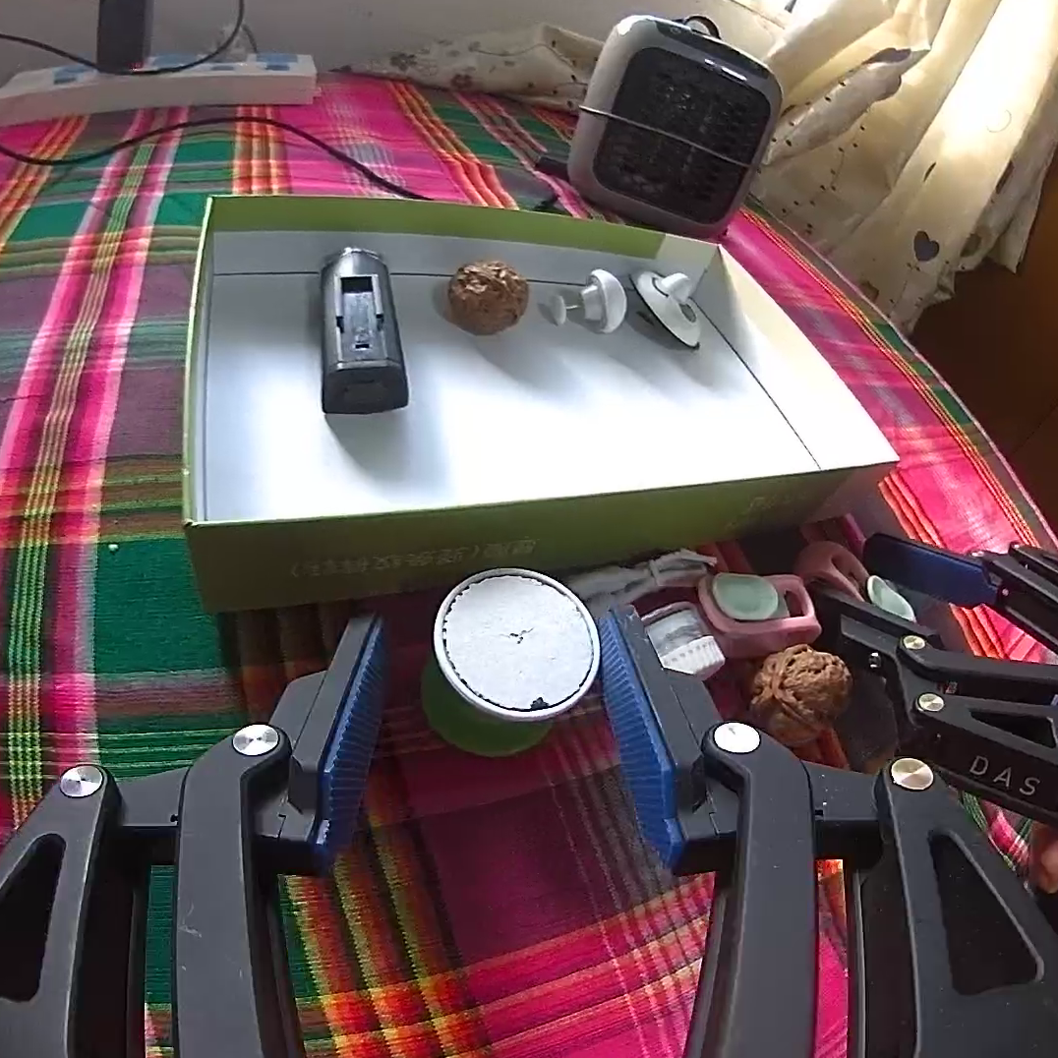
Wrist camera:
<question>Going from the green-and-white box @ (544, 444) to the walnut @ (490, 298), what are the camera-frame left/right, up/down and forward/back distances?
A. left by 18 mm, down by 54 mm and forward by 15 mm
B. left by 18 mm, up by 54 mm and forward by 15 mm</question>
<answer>B.</answer>
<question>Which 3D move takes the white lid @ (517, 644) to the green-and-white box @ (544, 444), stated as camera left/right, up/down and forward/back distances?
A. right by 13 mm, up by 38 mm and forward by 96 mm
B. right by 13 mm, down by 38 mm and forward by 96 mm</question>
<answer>A.</answer>
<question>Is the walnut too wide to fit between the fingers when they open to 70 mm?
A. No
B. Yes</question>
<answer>A.</answer>
